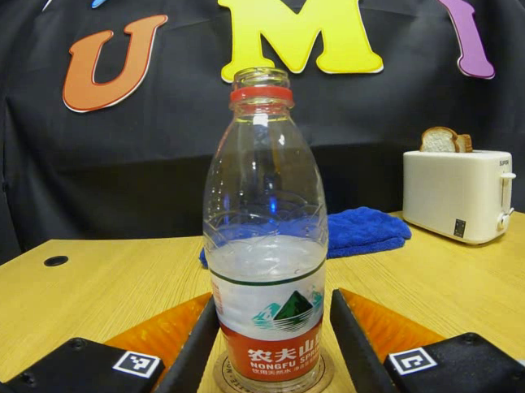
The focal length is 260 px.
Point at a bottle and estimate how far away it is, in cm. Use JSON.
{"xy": [264, 187], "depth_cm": 9.7}
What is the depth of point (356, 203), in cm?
50.5
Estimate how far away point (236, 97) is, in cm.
10.7
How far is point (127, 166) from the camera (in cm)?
44.3
